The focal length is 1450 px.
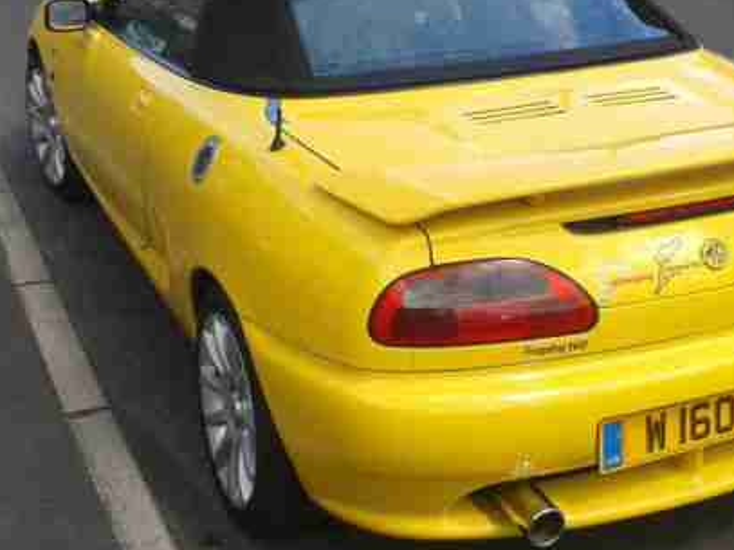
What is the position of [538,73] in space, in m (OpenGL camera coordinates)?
(0.48, 0.57, -4.07)

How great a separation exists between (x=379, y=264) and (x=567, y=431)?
54cm

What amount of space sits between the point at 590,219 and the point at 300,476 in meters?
0.93

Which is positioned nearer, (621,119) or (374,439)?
(374,439)

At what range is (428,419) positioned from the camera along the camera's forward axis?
3.06m

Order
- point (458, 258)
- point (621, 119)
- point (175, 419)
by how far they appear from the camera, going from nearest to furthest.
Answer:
point (458, 258) → point (621, 119) → point (175, 419)

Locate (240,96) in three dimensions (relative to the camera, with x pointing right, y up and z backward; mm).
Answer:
(-347, 492, -4009)

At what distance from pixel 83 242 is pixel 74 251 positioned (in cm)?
11

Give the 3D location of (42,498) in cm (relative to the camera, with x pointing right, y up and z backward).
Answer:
(-88, -61, -400)

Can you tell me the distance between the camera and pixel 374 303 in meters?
3.08

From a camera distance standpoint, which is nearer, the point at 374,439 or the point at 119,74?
the point at 374,439

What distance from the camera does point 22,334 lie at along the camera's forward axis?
16.8ft

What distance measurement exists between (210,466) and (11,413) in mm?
843

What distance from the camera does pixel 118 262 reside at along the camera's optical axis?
5747 millimetres

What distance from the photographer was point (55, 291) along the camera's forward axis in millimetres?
5484

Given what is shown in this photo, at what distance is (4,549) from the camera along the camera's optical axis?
375 centimetres

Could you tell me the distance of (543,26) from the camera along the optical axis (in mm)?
4235

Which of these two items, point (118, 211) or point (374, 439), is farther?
point (118, 211)

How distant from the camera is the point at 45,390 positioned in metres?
4.68

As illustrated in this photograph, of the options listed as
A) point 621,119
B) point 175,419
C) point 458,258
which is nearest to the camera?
point 458,258

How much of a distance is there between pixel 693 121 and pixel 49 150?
365 cm

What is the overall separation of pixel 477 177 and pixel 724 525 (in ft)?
4.09

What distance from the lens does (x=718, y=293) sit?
3199 millimetres
